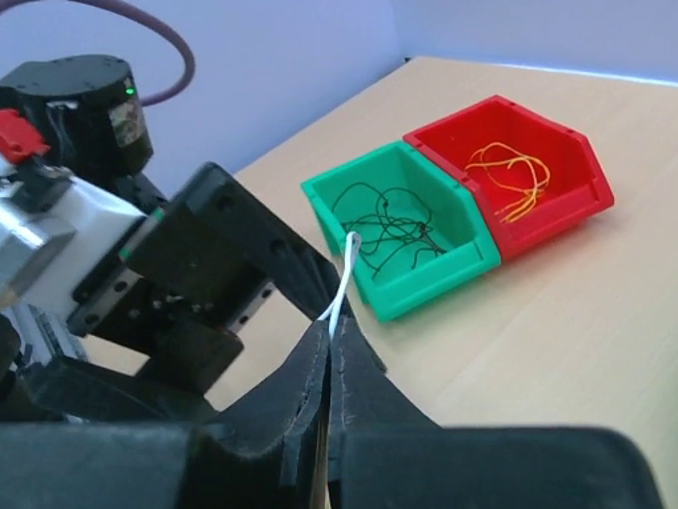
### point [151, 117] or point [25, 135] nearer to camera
point [25, 135]

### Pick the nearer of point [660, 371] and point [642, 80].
point [660, 371]

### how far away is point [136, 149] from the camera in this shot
roughly 0.281 meters

